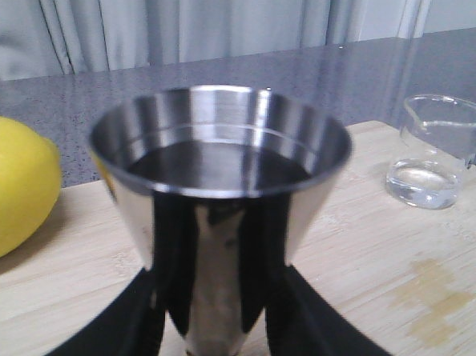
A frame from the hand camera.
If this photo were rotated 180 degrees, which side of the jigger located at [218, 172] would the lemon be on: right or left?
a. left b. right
b
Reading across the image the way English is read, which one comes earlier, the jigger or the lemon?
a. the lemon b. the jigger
a
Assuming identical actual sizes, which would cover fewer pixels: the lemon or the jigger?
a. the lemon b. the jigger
a
